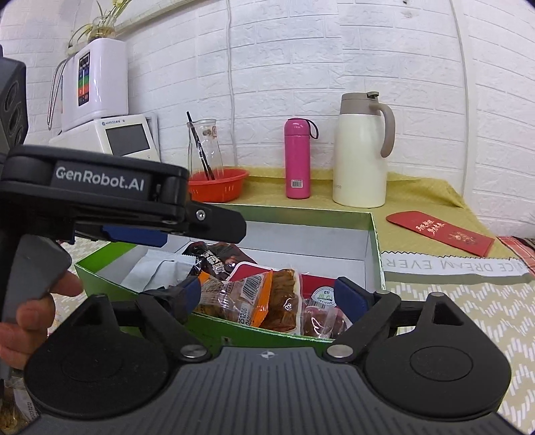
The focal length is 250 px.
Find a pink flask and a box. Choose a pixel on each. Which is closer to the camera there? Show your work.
Pink flask: at (298, 130), depth ≈ 56.9 cm
Box: at (331, 243), depth ≈ 31.7 cm
Compare the depths: 31.7 < 56.9
Answer: box
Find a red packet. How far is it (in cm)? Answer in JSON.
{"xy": [472, 242], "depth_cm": 32.1}
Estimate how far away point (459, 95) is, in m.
0.46
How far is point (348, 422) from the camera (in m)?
0.03
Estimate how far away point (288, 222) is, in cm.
32.8
